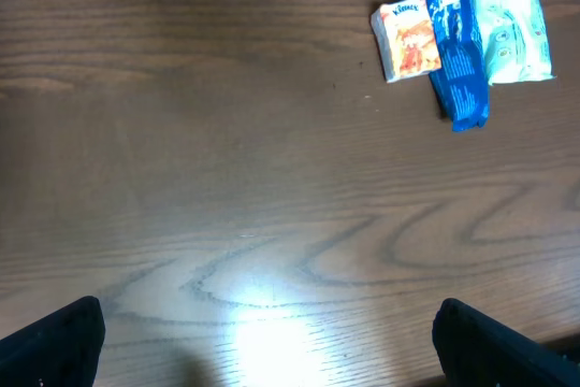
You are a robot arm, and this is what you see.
- From this vantage point, how far off is the pale green packet at x=508, y=17? Use mm. No need to be exact. Answer in JSON.
- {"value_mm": 373}
- Estimate the straight-line distance from the gripper tips to the blue packet at x=459, y=81. Use mm. No need to be exact. Answer in JSON.
- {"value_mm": 371}
- Which way, and how far, should the hand shift sideways to be centered on the pale green packet at x=508, y=17? Use mm. No need to be exact. Answer in JSON. Positive means right.
- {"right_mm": 262}
- How should the TCP move vertically in its camera image, up or down, to point straight at the pale green packet at x=508, y=17? Answer in JSON.
- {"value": "up"}
